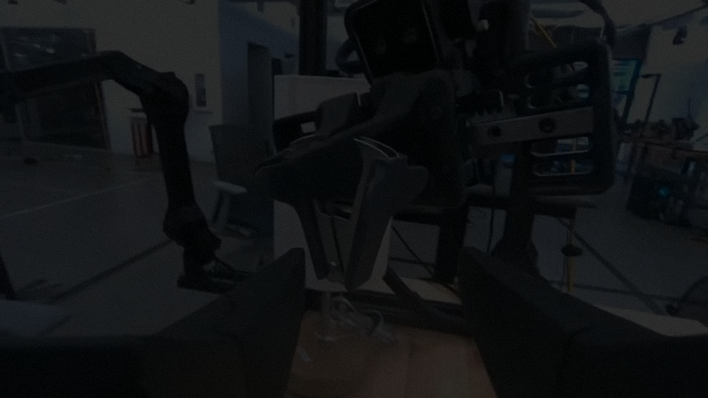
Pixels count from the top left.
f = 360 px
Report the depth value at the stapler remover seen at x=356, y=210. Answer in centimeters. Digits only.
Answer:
12
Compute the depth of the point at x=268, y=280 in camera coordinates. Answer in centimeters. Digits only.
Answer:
8
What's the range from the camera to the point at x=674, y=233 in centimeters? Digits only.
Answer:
379
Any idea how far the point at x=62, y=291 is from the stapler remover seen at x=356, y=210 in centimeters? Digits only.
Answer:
281
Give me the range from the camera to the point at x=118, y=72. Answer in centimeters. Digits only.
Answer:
61
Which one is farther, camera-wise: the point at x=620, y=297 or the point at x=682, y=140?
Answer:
point at x=682, y=140
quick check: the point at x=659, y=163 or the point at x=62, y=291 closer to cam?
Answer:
point at x=62, y=291
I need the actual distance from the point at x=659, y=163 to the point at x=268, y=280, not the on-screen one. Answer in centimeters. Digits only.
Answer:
578
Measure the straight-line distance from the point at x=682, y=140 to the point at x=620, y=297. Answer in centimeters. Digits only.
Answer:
322
